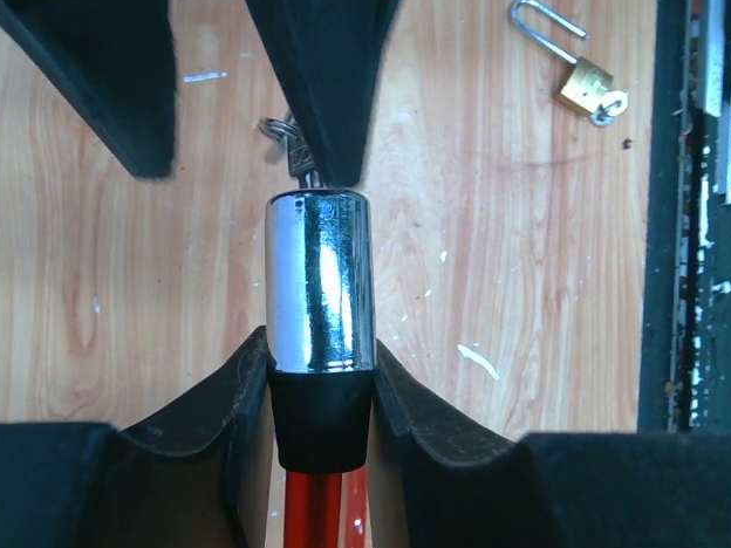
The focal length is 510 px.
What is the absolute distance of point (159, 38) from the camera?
0.12m

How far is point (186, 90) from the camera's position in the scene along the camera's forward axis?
12.07 inches

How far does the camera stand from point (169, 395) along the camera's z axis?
302 millimetres

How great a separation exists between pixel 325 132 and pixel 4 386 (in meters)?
0.30

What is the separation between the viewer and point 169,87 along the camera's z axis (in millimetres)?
126

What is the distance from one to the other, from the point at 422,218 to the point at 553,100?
0.12 meters

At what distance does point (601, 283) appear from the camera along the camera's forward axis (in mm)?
347

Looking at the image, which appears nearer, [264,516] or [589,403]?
[264,516]

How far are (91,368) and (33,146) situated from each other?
0.14m

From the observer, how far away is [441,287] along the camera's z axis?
330 mm

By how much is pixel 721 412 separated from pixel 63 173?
1.497 ft

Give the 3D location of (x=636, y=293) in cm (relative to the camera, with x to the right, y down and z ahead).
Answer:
(17.9, 1.3, 35.1)

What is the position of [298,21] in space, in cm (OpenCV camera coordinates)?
(-1.1, -3.9, 7.8)

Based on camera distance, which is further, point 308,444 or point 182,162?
point 182,162

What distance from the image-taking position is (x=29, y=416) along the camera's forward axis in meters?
0.29

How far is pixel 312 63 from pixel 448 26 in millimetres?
287

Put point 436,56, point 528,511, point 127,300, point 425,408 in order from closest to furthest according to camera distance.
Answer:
point 528,511 < point 425,408 < point 127,300 < point 436,56

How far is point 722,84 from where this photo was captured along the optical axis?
36.4 centimetres

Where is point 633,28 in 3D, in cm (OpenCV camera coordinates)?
(17.8, -16.4, 35.3)

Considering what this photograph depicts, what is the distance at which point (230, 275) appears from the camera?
0.31m

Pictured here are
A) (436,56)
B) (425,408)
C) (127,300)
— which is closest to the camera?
(425,408)

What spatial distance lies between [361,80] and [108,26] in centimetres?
6.0

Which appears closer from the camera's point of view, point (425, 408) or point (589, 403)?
point (425, 408)
